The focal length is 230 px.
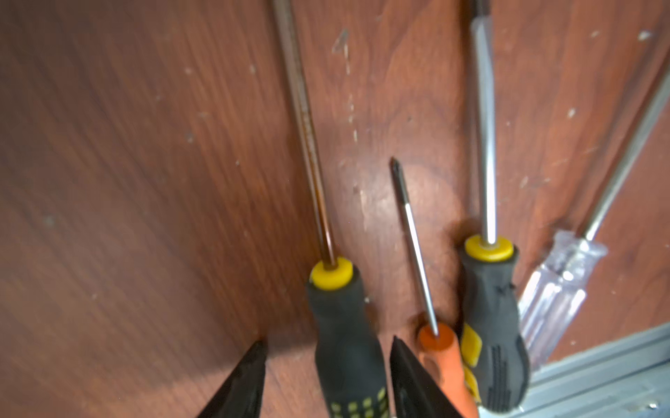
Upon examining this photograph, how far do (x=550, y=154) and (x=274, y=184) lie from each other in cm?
10.1

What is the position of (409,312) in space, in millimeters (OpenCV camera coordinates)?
(35, 42, 105)

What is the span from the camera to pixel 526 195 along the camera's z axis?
0.092 meters

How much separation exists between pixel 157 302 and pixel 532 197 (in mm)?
145

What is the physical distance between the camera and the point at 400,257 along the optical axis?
9.3cm

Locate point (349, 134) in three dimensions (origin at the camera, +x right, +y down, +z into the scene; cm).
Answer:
(0.6, -2.2, 7.2)

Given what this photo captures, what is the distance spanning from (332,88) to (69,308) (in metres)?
0.108

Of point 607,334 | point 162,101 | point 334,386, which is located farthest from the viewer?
point 607,334

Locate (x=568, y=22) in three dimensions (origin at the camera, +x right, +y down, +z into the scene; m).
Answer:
(0.071, -0.053, 0.070)

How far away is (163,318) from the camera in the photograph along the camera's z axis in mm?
85

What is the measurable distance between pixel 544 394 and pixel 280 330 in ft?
0.621

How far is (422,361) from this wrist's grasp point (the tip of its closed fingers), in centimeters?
4.6

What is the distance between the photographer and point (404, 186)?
80mm

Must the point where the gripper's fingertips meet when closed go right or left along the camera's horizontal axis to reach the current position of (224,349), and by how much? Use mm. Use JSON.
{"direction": "left", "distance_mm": 43}

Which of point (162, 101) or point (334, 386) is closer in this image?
point (162, 101)

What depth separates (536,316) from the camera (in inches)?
4.58

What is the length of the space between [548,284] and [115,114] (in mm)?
173

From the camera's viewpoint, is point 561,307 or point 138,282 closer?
point 138,282

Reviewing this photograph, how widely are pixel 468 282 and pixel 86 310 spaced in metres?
0.138

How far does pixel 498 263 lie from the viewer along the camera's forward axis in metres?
0.084

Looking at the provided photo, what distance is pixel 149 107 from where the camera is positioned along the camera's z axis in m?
0.061

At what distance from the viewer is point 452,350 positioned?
9.9 centimetres

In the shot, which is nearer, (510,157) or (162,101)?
(162,101)

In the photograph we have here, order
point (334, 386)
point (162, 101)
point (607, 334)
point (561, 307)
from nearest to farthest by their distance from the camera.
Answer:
point (162, 101), point (334, 386), point (561, 307), point (607, 334)

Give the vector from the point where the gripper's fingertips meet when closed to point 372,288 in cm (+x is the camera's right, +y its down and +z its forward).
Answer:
(1.8, -2.2, 0.2)

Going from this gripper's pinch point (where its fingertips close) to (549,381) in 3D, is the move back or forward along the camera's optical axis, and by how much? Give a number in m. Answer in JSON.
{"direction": "forward", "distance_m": 0.059}

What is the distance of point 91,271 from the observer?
0.074m
